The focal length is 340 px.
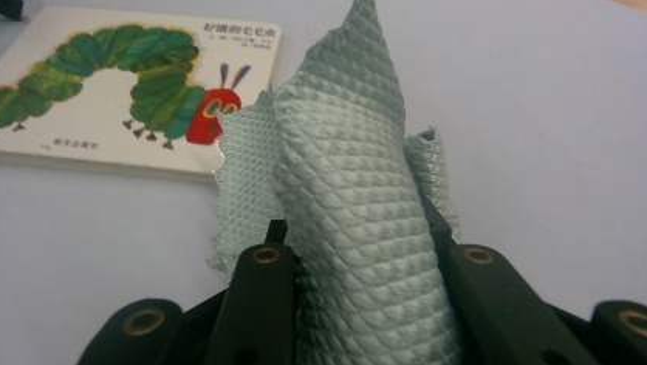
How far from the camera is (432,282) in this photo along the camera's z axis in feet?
0.22

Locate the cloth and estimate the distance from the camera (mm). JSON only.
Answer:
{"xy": [358, 221], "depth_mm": 66}

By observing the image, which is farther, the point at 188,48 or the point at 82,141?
the point at 188,48

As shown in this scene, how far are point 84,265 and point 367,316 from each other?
0.17m

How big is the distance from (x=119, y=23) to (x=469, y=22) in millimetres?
262

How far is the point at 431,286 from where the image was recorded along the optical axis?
0.214ft

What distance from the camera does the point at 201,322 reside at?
0.218 ft

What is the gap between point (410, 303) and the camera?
6.2 centimetres

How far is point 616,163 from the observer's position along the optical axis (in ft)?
0.65

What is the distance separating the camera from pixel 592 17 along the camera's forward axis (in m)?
0.27

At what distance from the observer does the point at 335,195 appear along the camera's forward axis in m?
0.07

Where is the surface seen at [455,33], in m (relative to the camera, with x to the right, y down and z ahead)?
(0.101, -0.114, 0.257)

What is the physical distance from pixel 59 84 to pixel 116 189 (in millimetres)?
83

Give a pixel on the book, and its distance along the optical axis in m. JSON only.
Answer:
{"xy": [126, 90], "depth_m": 0.207}

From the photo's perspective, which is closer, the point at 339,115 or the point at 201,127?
the point at 339,115

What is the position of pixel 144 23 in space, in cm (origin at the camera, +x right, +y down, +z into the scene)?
(-12.8, -11.4, 23.8)

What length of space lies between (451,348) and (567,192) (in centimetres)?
17.2

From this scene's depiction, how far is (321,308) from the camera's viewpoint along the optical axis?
0.217 feet

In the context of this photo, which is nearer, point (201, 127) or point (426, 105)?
point (201, 127)
